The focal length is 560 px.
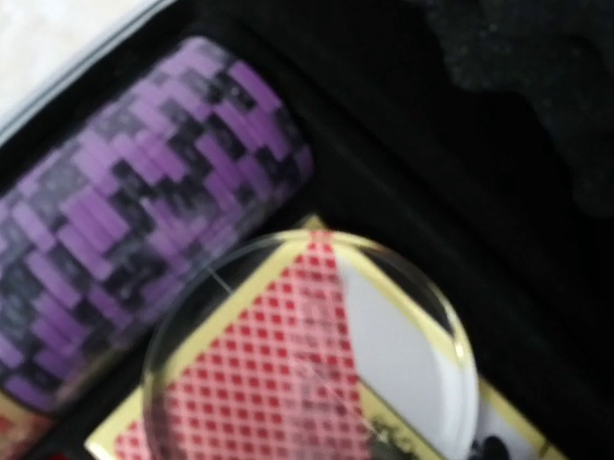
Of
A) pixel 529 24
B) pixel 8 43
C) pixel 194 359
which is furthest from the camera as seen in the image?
pixel 8 43

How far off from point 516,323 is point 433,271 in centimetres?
1.9

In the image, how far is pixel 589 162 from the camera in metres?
0.094

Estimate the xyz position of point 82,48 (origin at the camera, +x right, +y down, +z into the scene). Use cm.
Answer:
(-6.2, -5.0, 14.2)

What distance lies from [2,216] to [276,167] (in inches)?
1.96

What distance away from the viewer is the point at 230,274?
101 mm

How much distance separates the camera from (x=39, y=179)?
92 millimetres

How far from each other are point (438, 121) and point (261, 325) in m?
0.050

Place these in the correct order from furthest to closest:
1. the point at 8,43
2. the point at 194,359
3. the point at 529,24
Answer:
1. the point at 8,43
2. the point at 194,359
3. the point at 529,24

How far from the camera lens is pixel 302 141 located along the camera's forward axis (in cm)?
10.3

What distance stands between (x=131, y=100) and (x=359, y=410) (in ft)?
0.232

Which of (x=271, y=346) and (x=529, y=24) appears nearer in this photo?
(x=529, y=24)

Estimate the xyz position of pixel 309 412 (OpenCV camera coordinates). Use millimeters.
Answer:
(0, 33, 99)

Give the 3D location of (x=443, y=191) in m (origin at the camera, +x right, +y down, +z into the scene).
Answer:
(0.026, -0.007, 0.103)

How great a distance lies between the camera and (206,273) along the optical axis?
101mm

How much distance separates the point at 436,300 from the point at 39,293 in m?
0.070

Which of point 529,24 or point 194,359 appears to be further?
point 194,359

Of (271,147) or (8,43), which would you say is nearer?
(271,147)

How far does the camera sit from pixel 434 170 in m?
0.102

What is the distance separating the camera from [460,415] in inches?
3.90

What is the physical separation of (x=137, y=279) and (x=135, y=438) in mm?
32

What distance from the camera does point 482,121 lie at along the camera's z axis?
0.331 feet

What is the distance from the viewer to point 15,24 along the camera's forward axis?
5.56 inches
